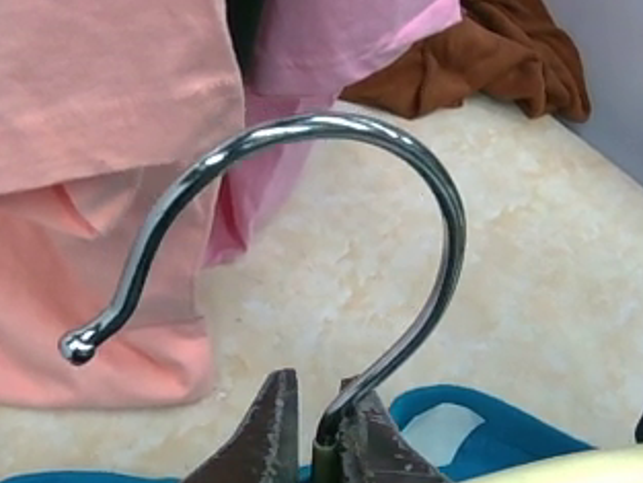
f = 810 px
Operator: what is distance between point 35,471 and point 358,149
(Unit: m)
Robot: 0.386 m or so.
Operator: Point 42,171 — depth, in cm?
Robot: Roughly 30.9 cm from the viewpoint.
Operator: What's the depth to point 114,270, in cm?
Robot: Looks like 45.1 cm.
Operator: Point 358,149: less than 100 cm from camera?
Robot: yes
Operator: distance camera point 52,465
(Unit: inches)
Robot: About 19.1 in from the camera.
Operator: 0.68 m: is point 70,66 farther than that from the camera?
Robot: no
